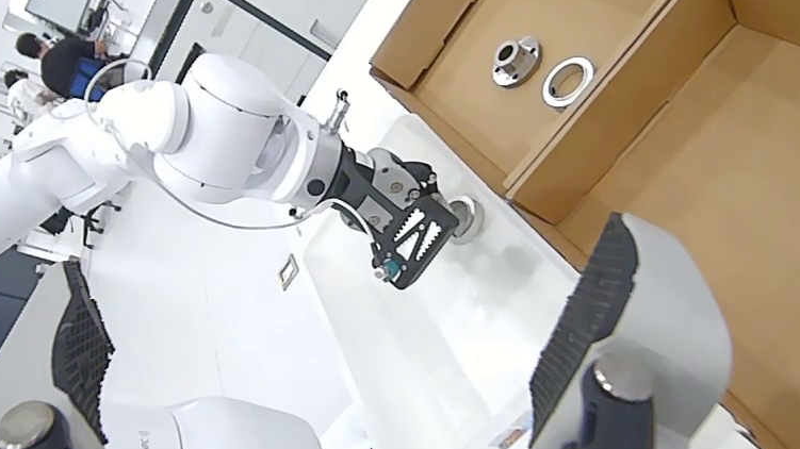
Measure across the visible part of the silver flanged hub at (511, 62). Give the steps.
Real span: about 5.8 cm
Edge pixels: (493, 81), (535, 39)
Span in pixels = sqrt((535 - 493)^2 + (81 - 39)^2) = 59 px
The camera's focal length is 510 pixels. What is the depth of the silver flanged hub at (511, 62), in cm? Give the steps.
Distance = focal length * real span / span in pixels = 510 * 5.8 / 59 = 50.1 cm
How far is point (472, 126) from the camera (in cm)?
55.6
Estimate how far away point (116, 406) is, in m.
0.565
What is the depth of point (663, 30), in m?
0.354
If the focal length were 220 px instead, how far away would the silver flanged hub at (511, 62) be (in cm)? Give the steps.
Distance = focal length * real span / span in pixels = 220 * 5.8 / 59 = 21.6 cm
